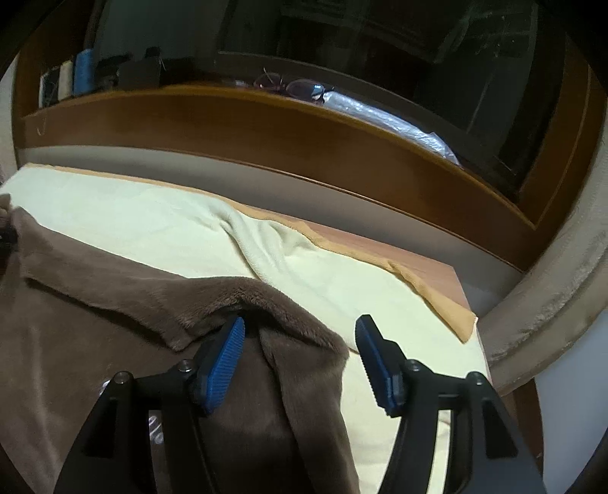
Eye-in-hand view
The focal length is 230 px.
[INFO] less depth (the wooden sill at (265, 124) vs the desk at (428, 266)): wooden sill
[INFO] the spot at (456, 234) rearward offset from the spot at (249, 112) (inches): 3
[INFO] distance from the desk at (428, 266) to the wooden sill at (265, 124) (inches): 14
